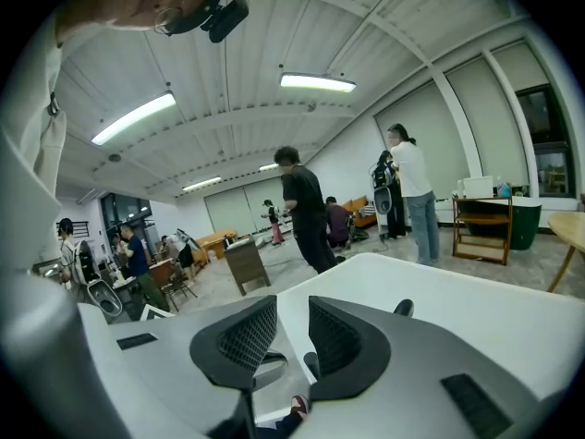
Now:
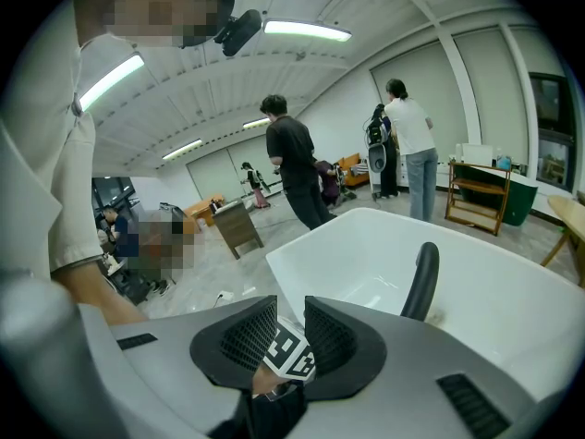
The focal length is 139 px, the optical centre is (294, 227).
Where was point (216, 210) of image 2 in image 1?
[228, 246]
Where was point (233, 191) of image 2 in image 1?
[245, 228]
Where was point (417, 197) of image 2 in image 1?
[423, 237]
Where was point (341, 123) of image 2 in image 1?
[349, 167]
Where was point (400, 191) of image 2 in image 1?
[408, 231]
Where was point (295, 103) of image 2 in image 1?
[307, 149]
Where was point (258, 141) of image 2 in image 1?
[272, 183]
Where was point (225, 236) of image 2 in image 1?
[233, 270]
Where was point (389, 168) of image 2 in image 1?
[395, 210]
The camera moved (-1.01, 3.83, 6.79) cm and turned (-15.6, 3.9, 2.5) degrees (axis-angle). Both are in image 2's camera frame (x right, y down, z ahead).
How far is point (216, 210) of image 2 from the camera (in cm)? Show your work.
In image 1: (228, 246)
Lens distortion: too large to triangulate
Depth by eye ≈ 175.3 cm
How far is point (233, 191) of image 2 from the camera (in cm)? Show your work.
In image 1: (245, 228)
Lens distortion: small
With the camera's turn undone = (245, 228) rotated by (15.6, -3.9, -2.5) degrees = (231, 191)
Disparity in x = 231 − 233 = -2 px, too small to triangulate
Depth by eye ≈ 481.9 cm
